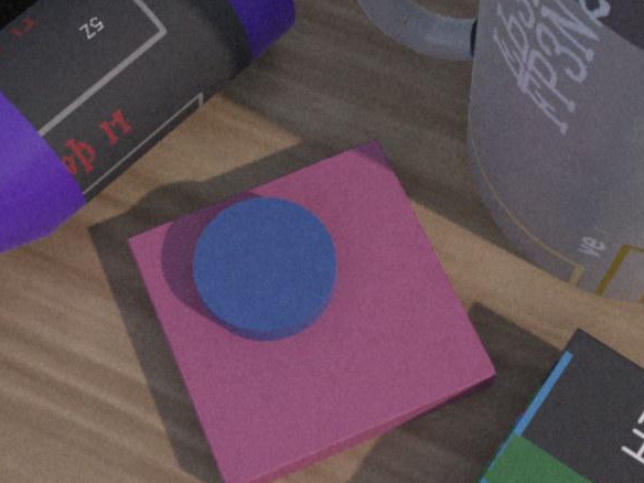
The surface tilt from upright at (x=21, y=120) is 66°.
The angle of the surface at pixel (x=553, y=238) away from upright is 2°.
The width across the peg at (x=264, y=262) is 0.033 meters.
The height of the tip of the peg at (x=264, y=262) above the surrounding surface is 0.008 meters.
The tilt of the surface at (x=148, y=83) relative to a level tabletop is 54°.
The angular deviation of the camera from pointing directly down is 23°.
